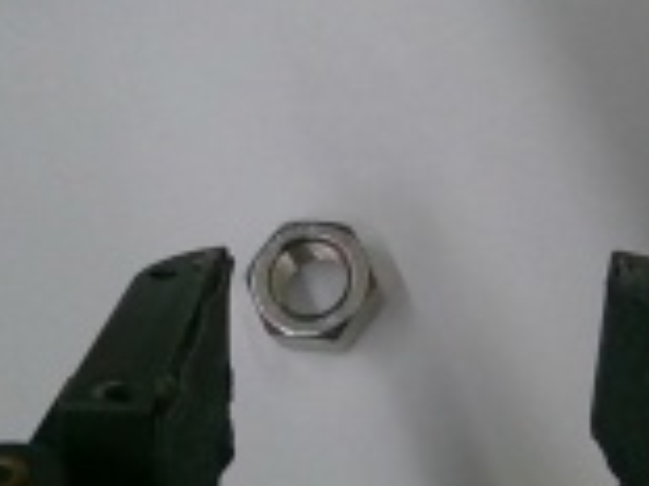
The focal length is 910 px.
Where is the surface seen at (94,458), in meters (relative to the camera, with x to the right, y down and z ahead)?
(-0.018, 0.017, 0.071)

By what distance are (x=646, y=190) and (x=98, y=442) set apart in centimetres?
12.1

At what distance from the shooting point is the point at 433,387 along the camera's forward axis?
0.158m

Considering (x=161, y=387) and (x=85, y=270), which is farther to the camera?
(x=85, y=270)

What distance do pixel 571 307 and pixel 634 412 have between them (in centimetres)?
6.7

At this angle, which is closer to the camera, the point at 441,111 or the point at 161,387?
the point at 161,387

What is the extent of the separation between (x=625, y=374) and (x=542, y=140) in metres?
0.082

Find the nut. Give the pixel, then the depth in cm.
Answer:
(311, 286), 16.6 cm

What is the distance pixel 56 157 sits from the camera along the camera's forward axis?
0.185 meters

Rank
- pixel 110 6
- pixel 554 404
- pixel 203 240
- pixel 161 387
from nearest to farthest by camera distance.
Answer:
1. pixel 161 387
2. pixel 554 404
3. pixel 203 240
4. pixel 110 6

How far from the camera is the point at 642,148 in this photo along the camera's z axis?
16.5 centimetres

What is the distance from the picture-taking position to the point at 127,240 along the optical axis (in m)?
0.177

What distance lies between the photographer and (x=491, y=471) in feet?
0.498

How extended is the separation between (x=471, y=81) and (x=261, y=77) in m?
0.042

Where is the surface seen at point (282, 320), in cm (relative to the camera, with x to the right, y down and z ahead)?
(-0.7, 1.3, 15.7)

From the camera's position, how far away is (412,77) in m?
0.178

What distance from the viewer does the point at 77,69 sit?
19.2 centimetres

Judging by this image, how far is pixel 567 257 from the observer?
161 mm
